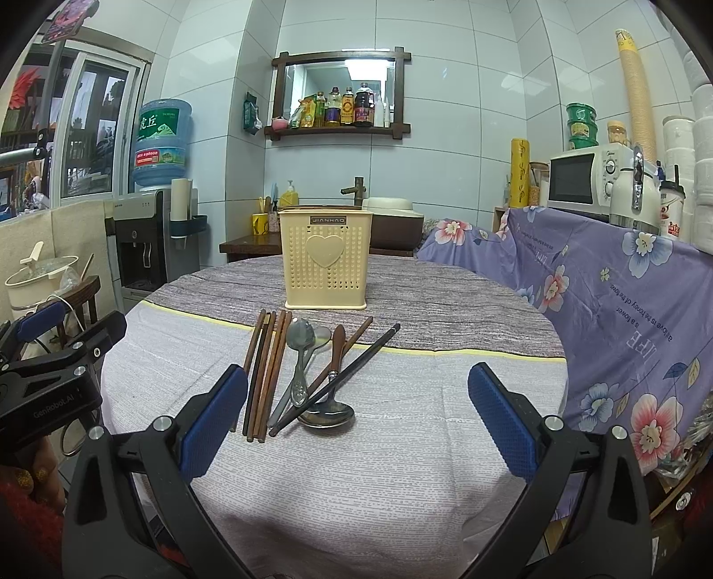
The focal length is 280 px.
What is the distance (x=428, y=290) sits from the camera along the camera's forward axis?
0.549m

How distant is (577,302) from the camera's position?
0.577 metres

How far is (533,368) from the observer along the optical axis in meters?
0.275

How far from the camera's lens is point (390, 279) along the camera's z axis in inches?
23.91

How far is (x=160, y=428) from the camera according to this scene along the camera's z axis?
57 mm

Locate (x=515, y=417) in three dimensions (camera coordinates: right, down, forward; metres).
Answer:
(0.050, 0.041, 0.069)

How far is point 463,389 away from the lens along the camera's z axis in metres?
0.249

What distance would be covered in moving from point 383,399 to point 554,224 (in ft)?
3.025

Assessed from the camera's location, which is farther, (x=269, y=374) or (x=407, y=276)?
(x=407, y=276)

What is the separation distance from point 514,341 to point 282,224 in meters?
0.380

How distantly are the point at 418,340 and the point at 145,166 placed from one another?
1.192 metres

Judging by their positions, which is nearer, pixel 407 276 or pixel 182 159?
pixel 407 276

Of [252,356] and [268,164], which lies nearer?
[252,356]

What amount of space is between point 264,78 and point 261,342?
1536 millimetres

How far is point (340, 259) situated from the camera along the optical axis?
1.376ft

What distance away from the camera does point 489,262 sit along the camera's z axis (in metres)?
0.931

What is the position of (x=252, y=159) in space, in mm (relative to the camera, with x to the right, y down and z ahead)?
(-543, -663, 1233)

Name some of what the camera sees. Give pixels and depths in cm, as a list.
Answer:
- round table [401,445]: 18.4 cm
- cream utensil holder [327,262]: 41.9 cm
